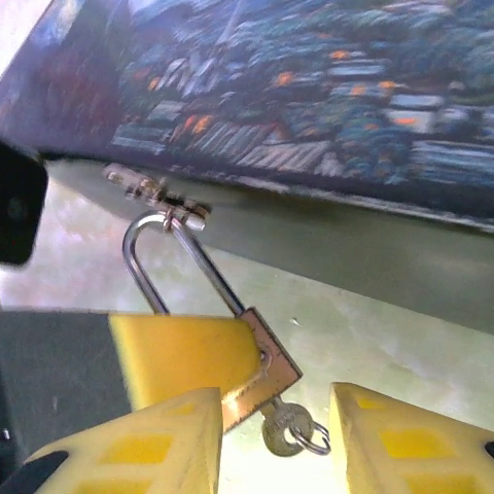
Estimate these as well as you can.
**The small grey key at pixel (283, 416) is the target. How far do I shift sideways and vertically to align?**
Approximately 0.3 centimeters right and 2.3 centimeters down.

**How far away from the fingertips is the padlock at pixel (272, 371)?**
Approximately 2.4 centimeters.

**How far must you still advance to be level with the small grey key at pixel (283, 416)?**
The small grey key at pixel (283, 416) is 1.8 centimeters ahead.

